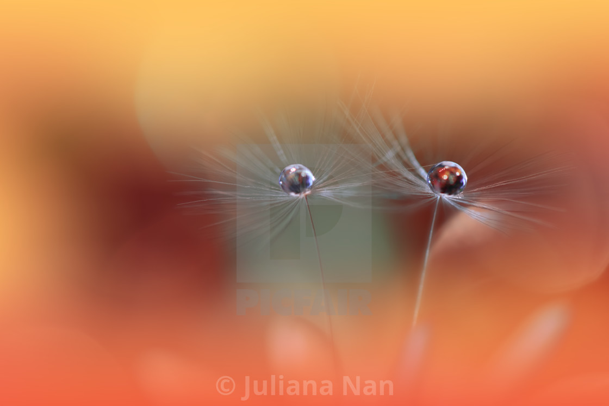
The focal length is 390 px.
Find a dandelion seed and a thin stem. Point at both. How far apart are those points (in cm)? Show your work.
Dandelion seed: at (288, 198), depth ≈ 2.3 cm
Thin stem: at (324, 291), depth ≈ 2.3 cm
Gap in the image plane ≈ 0.6 cm
Depth gap = 2.3 − 2.3 = 0.0 cm
Straight-line distance = √(gap in the image plane² + depth gap²) = √(0.6² + 0.0²) = 0.6 cm
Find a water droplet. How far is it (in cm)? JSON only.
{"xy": [447, 178], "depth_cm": 1.9}
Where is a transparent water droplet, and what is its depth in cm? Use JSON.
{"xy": [297, 180], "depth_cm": 1.9}
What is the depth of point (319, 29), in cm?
2.3
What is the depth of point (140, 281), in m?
0.024
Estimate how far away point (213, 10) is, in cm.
2.3
